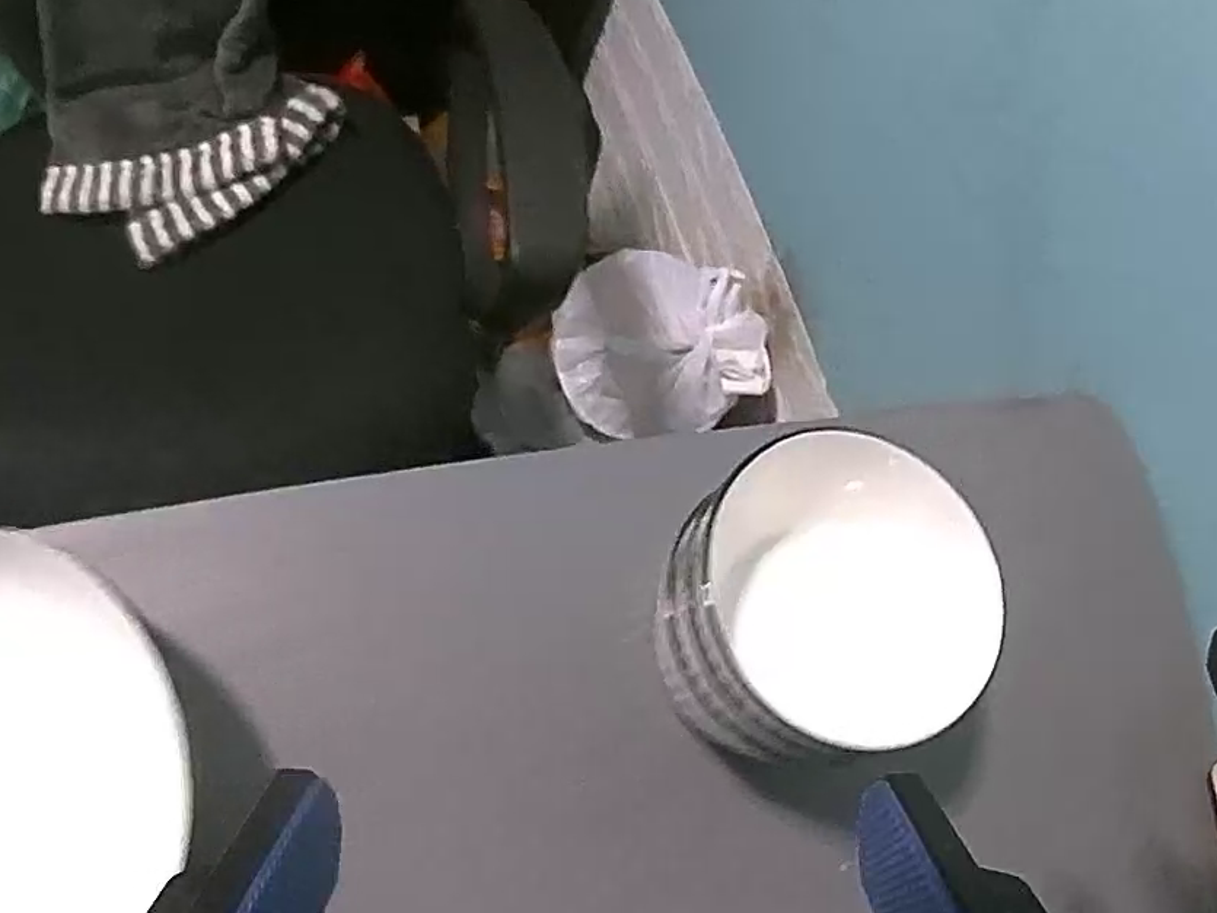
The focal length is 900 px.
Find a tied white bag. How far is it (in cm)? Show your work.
Pixel: (659, 337)
Edges: (552, 352), (765, 328)
Apparent size = √((765 - 552)² + (352 - 328)²) = 214 px
Physical size ≈ 19.6 cm
Depth = focal length × physical size / apparent size = 900 × 19.6 / 214 = 82.4 cm
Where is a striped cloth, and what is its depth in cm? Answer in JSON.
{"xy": [181, 193], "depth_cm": 58.9}
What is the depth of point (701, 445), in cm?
38.7
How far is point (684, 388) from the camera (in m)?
0.793
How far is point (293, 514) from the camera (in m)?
0.332
